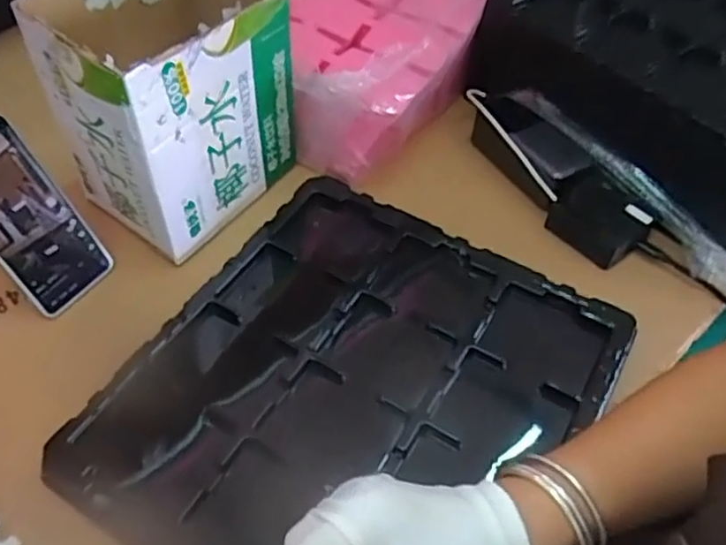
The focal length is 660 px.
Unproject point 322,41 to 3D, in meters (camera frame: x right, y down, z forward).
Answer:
(-0.044, -0.251, 0.711)

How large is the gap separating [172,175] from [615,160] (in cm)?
42.6

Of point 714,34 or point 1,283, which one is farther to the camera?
point 714,34

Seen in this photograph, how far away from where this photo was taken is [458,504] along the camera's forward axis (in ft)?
1.13

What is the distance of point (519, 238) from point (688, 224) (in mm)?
157

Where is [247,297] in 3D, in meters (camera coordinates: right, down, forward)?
(-0.130, 0.027, 0.742)

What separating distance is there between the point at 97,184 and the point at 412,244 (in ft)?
1.00

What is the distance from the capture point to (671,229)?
2.141ft

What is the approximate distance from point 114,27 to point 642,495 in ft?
1.85

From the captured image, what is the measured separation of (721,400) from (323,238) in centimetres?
47.5

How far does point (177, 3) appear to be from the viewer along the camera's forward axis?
63.5 cm

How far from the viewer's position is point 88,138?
554mm

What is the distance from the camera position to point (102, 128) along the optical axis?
525mm

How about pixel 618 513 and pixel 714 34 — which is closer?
pixel 618 513

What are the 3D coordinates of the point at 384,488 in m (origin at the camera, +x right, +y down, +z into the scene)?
(0.011, 0.111, 0.345)

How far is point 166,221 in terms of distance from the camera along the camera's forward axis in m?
0.58

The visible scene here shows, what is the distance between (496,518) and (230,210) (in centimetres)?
40.8

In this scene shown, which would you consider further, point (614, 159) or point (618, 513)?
point (614, 159)

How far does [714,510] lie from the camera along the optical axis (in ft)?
1.02

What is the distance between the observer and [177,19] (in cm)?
64.5

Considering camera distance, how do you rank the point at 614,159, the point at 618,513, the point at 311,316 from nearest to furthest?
1. the point at 618,513
2. the point at 614,159
3. the point at 311,316

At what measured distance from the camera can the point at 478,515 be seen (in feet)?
1.12

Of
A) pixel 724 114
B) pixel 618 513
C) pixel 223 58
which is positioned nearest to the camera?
pixel 618 513
